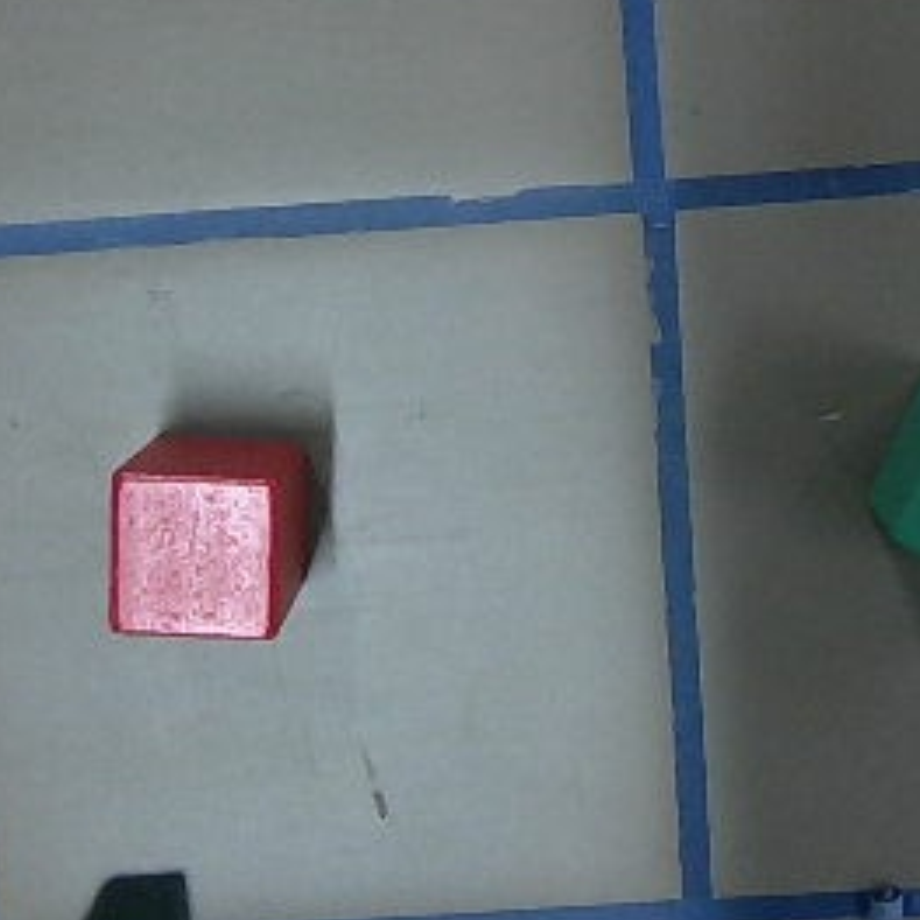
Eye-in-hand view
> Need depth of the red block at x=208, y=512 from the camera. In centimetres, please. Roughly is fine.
47 centimetres or so.
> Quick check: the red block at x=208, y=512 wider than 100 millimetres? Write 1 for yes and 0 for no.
0
